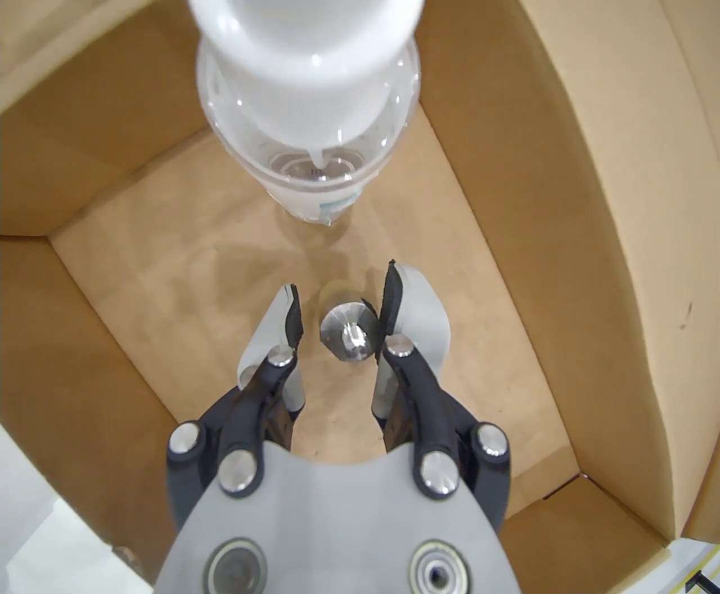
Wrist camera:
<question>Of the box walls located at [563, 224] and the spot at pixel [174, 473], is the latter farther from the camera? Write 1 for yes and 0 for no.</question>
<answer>0</answer>
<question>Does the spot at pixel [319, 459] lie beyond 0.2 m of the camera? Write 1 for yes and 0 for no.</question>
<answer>0</answer>
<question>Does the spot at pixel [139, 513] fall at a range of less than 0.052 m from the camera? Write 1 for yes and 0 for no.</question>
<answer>0</answer>
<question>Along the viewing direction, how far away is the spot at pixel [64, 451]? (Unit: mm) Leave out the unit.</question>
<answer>95</answer>
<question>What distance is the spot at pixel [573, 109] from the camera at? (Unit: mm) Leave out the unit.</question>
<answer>79</answer>
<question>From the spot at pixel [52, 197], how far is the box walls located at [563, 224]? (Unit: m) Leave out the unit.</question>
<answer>0.218</answer>
